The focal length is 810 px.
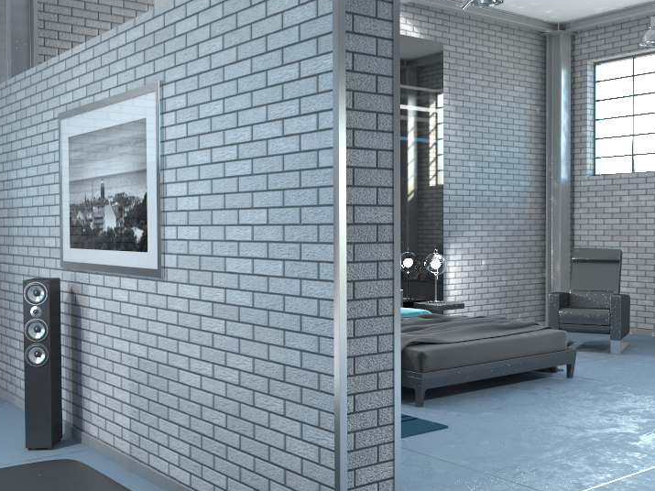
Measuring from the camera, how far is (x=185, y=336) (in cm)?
402

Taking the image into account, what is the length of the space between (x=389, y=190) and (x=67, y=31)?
4765mm

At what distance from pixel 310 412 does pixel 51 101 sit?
332cm

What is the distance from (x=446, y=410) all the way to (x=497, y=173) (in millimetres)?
4996

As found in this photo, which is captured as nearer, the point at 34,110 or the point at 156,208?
the point at 156,208

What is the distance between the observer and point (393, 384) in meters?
3.21

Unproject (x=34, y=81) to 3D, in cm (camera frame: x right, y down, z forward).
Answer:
(-207, -116, 576)

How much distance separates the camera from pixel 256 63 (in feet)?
11.3

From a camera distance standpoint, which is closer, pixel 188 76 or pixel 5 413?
pixel 188 76

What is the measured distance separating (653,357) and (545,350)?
6.43 feet

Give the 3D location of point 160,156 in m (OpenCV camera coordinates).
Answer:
(-0.85, -0.46, 4.17)

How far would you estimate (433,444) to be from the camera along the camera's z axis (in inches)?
199

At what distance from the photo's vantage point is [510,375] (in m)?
7.39

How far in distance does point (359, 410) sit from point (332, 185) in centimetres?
87

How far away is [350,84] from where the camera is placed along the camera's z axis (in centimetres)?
305

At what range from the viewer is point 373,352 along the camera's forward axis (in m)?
3.14

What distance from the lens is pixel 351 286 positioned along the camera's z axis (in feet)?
10.1

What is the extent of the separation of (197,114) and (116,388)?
70.1 inches

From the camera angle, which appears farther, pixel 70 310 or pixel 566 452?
pixel 70 310

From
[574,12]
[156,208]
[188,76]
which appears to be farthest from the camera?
[574,12]

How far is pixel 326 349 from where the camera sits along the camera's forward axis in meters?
3.11

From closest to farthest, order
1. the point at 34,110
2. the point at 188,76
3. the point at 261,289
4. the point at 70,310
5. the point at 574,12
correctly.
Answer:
the point at 261,289, the point at 188,76, the point at 70,310, the point at 34,110, the point at 574,12

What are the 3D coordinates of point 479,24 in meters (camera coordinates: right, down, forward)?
(1.88, -2.74, 10.07)
